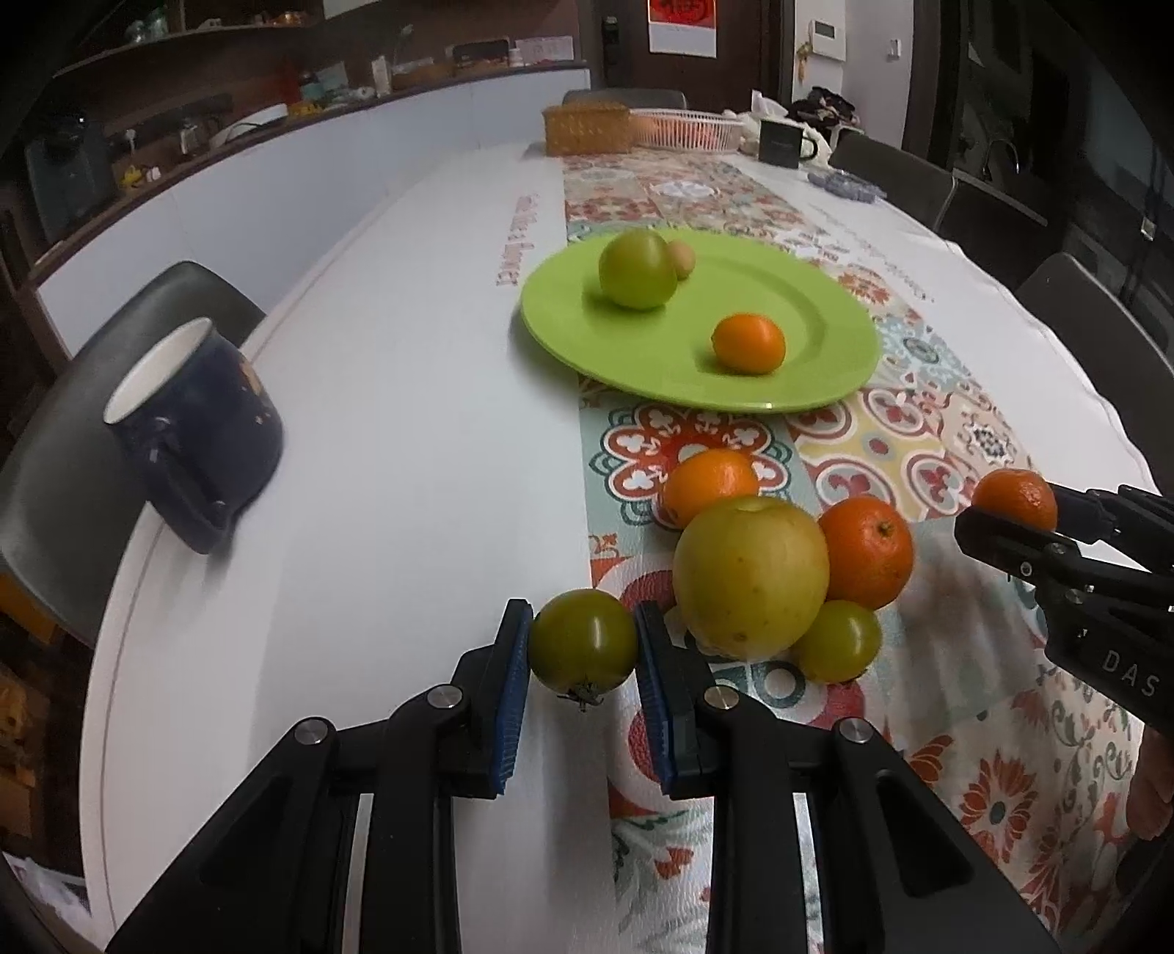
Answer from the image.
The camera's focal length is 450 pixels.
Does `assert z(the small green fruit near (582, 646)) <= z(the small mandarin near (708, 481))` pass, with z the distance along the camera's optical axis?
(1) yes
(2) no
1
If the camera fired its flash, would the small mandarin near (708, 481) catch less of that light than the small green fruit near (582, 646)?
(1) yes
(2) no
1
